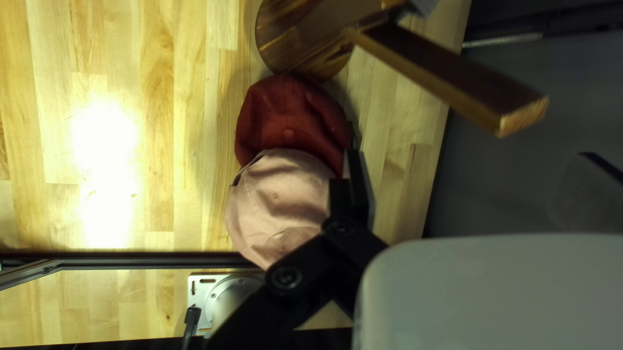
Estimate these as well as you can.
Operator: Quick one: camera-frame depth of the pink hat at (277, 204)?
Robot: I'd estimate 44.7cm.
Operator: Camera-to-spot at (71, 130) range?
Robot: About 52.0cm from the camera.
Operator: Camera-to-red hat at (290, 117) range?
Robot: Around 45.9cm.
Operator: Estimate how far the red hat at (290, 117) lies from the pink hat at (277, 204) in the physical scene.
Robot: It comes to 11.7cm.
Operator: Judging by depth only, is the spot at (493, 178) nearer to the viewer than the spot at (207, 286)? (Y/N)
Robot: Y.
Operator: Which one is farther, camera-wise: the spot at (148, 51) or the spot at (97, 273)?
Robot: It's the spot at (97, 273).
